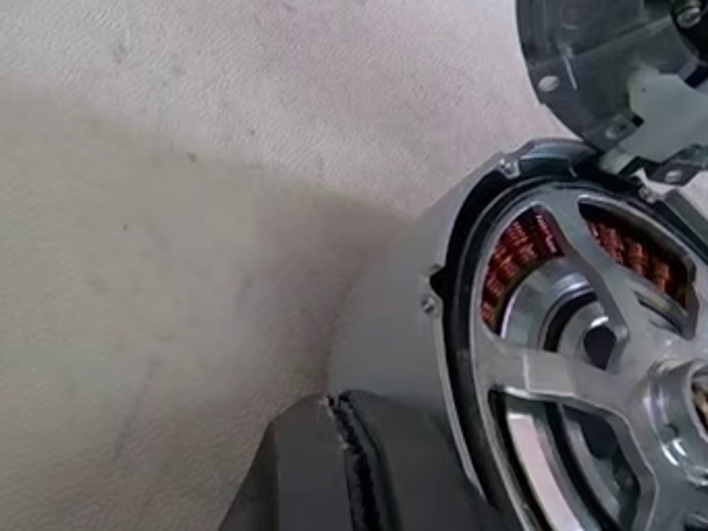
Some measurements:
Tell me the distance between the surface at 111,42 and the surface at 613,169. Measure in m. Tell me briefly.
Answer: Roughly 0.087 m.
What's the depth of the surface at 488,374 in this frame in m? Tell me briefly.
Answer: Around 0.102 m.
what is distance of the surface at 536,23 to the camera
Measure in m. Answer in a sentence.
Answer: It's about 0.130 m away.
Are the camera and the surface at 13,160 more than 0.2 m apart?
Answer: Nope
depth from camera for the surface at 111,42
Measure in m. Tell me briefly.
Answer: Approximately 0.143 m.
I'd like the distance from the camera to the surface at 613,169. Measure in m. Tell me briefly.
Answer: Somewhere near 0.139 m.
Please determine how far apart the surface at 574,397 and the surface at 13,160 are. Measure in m. Tell me briefly.
Answer: approx 0.086 m
